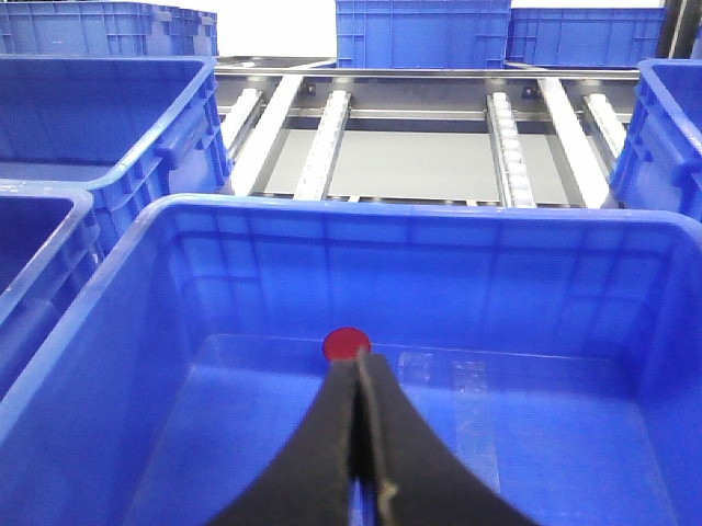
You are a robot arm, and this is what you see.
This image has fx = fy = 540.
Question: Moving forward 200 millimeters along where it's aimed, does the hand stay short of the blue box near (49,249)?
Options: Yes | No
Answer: Yes

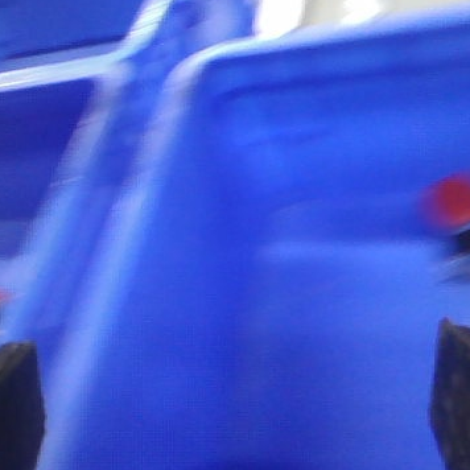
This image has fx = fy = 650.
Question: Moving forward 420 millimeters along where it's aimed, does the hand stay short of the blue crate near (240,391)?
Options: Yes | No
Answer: No

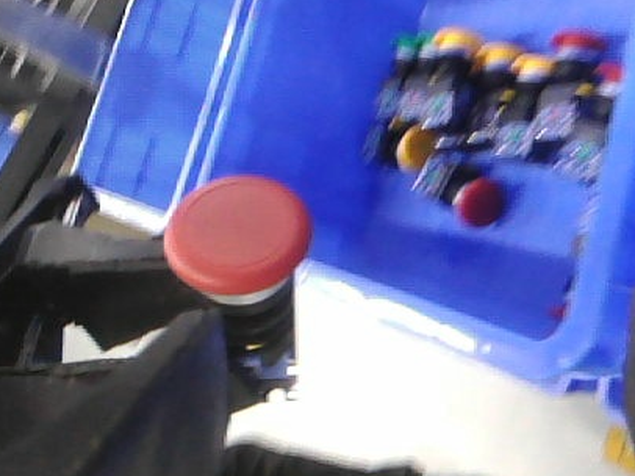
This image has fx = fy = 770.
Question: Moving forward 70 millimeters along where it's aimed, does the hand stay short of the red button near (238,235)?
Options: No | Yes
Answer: Yes

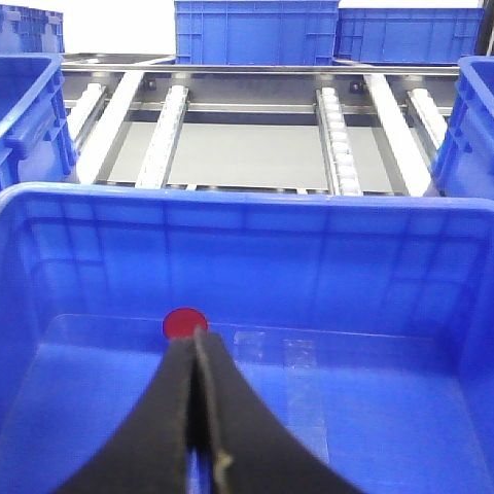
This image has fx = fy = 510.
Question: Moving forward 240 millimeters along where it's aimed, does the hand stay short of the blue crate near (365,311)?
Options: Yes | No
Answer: Yes

